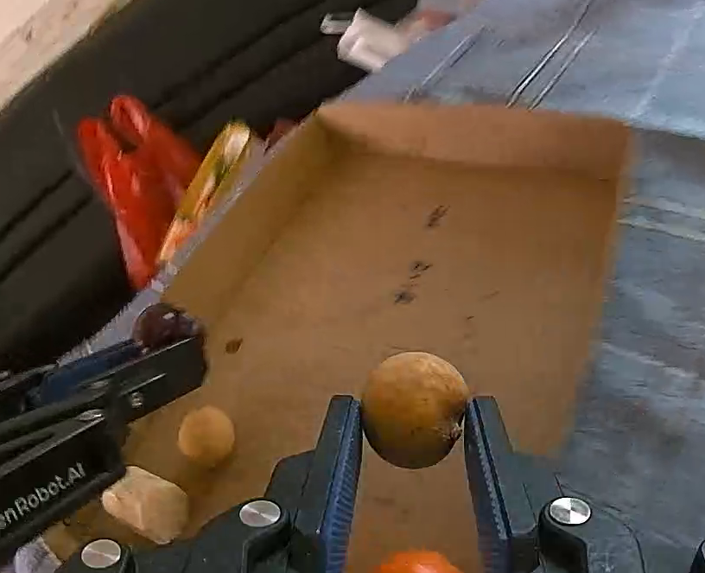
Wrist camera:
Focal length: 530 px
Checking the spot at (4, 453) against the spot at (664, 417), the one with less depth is the spot at (4, 453).
